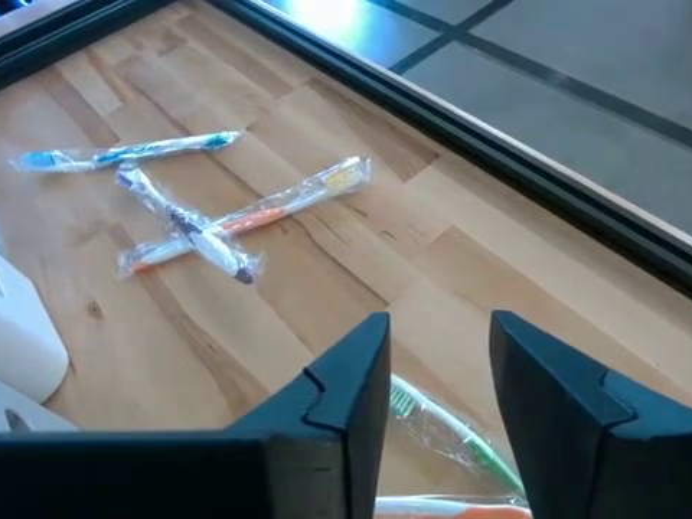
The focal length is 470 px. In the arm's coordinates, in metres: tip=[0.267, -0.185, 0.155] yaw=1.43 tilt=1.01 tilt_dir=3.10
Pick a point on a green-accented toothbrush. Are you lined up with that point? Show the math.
Green-accented toothbrush: at (454, 434)
Spot straight below the gripper: (479, 478)
Gap right in the image ≈ -0.011 m
Gap up in the image ≈ 0.022 m
Image right, in the arm's axes = (cos(yaw), sin(yaw)) = (cos(1.43), sin(1.43)) = (0.140, 0.990)
Image up, in the arm's axes = (-sin(yaw), cos(yaw)) = (-0.990, 0.140)
Move = gap right * image right + gap up * image up = -0.011 * (0.140, 0.990) + 0.022 * (-0.990, 0.140) = (-0.023, -0.008) m
Goal = tip + move = (0.267, -0.185) + (-0.023, -0.008) = (0.244, -0.193) m
Distance to move = sqrt((-0.023)^2 + (-0.008)^2) = 0.024 m
Lined up (within 0.02 m)? 0.024 >= 0.02, so no
